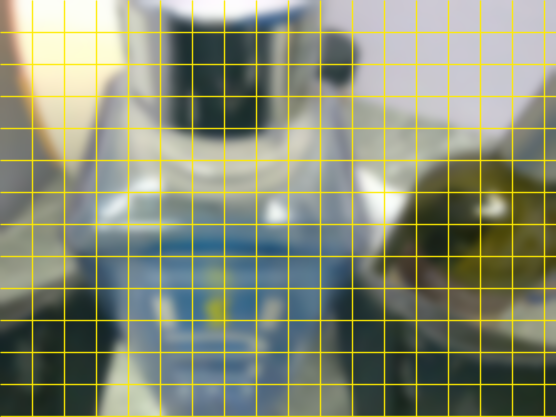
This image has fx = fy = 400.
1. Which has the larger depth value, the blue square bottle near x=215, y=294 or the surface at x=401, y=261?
the surface at x=401, y=261
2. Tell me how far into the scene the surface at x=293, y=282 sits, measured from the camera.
0.094 metres
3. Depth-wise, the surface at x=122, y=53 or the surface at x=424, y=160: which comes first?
the surface at x=122, y=53
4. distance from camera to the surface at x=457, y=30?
0.470 metres
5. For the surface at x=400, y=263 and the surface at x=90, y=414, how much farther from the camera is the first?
0.114 metres
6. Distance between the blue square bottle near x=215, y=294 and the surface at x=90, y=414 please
0.055 metres
